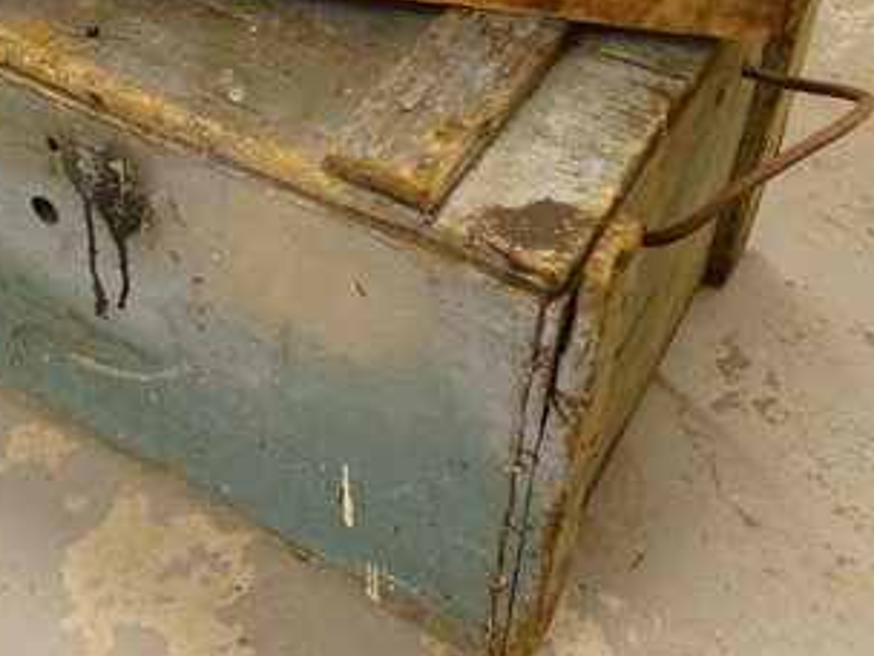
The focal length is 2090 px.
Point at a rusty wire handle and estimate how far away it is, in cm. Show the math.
Location: (780, 159)
Edge pixels: (642, 246), (849, 84)
Apparent span = √((849 − 642)² + (246 − 84)²) = 263 px
Real span ≈ 10.3 cm
Distance from the camera = focal length × real span / apparent span = 2090 × 10.3 / 263 = 81.9 cm
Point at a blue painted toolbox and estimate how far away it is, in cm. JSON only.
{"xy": [240, 222], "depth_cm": 77.2}
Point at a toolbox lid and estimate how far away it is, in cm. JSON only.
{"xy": [291, 76], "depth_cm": 78.4}
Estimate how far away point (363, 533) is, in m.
0.840
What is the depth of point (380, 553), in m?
0.842
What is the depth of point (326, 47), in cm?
79.7
